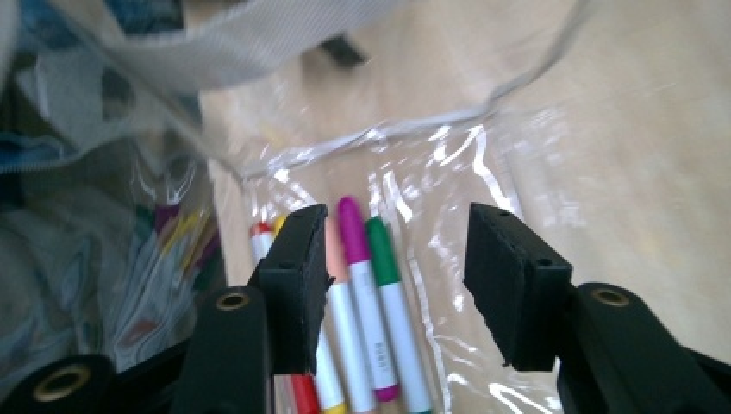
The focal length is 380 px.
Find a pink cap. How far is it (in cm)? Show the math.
Position in the image: (350, 221)
Endpoints: (346, 197), (358, 261)
Span in pixels = √((358 − 346)² + (261 − 197)²) = 65 px
Physical span ≈ 4.6 cm
Depth = focal length × physical span ÷ span in pixels = 380 × 4.6 ÷ 65 = 26.9 cm
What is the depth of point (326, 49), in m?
0.28
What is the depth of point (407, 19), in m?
0.31
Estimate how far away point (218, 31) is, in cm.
11.1
